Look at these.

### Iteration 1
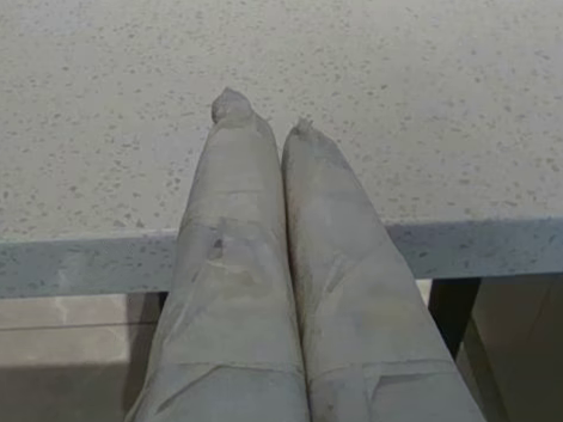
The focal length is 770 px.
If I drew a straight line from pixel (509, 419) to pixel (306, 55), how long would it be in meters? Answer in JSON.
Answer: {"estimate_m": 0.865}
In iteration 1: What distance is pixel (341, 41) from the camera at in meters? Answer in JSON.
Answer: {"estimate_m": 0.409}

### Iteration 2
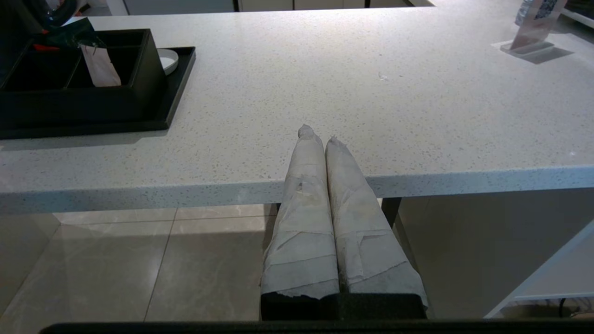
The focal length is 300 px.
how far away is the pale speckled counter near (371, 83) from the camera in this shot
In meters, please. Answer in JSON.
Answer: {"estimate_m": 0.450}
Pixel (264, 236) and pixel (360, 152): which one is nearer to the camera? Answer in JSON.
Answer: {"estimate": "pixel (360, 152)"}
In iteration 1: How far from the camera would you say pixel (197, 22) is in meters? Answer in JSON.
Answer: {"estimate_m": 0.412}
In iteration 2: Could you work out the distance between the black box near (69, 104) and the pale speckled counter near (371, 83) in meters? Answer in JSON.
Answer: {"estimate_m": 0.409}
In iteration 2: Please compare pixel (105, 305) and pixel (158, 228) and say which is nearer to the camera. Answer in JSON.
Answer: {"estimate": "pixel (105, 305)"}
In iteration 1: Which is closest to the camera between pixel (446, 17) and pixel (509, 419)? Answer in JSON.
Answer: {"estimate": "pixel (446, 17)"}
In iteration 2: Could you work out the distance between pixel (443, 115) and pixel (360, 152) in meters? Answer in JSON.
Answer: {"estimate_m": 0.142}
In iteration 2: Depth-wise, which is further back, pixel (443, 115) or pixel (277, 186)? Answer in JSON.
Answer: {"estimate": "pixel (443, 115)"}
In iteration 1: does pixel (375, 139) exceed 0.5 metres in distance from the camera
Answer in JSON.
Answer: {"estimate": false}
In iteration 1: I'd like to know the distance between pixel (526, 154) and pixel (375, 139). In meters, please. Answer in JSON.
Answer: {"estimate_m": 0.069}
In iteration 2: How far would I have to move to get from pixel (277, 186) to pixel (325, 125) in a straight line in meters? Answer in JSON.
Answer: {"estimate_m": 0.102}
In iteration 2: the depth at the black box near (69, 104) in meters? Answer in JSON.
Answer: {"estimate_m": 0.371}
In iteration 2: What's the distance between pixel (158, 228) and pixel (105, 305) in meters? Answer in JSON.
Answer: {"estimate_m": 0.329}
